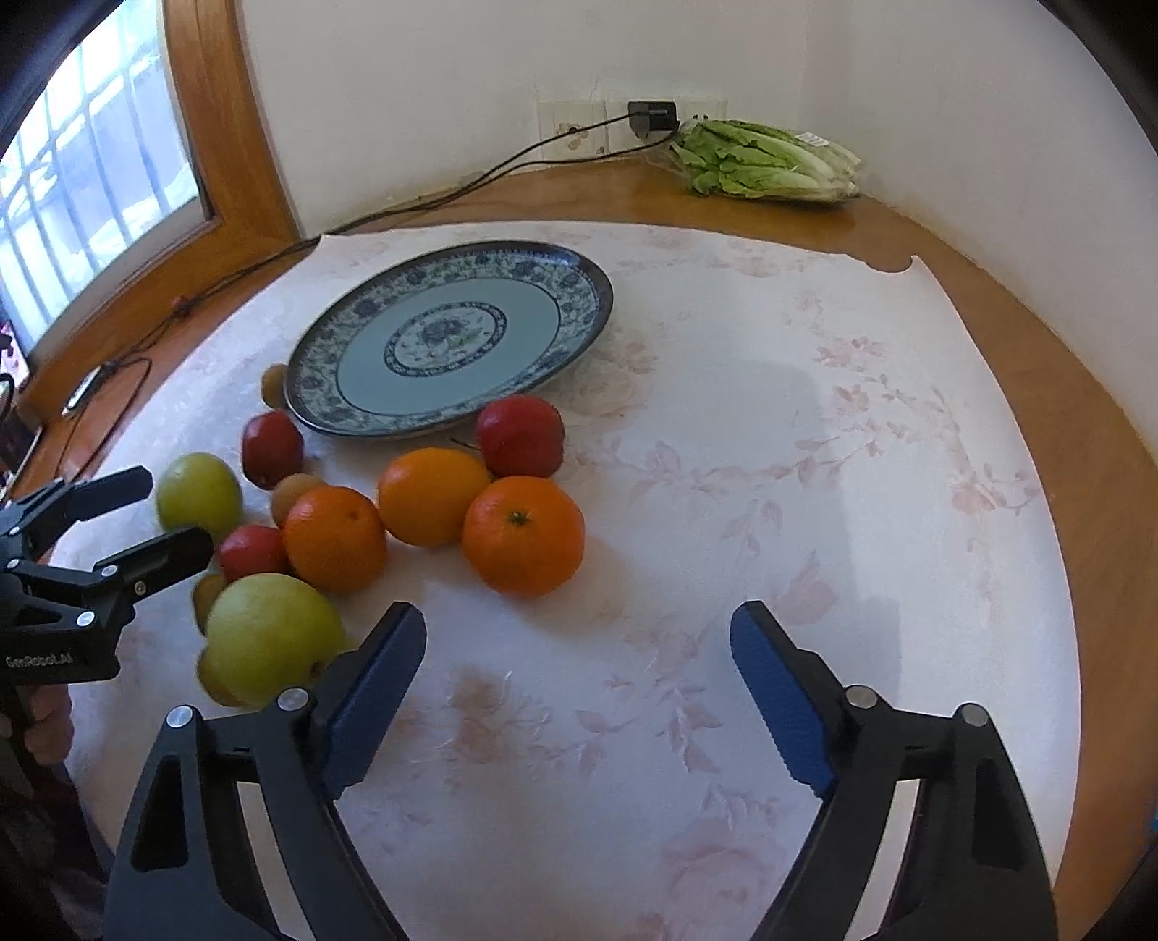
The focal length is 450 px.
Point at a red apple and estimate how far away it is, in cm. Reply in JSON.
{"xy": [251, 550], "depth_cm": 12.3}
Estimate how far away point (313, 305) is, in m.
0.283
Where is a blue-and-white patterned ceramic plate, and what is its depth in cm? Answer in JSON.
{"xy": [460, 328], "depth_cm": 21.9}
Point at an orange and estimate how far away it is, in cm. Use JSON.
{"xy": [525, 534], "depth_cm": 11.7}
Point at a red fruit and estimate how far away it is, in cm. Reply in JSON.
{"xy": [520, 433], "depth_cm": 13.9}
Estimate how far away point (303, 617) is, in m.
0.105
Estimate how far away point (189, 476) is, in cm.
13.1
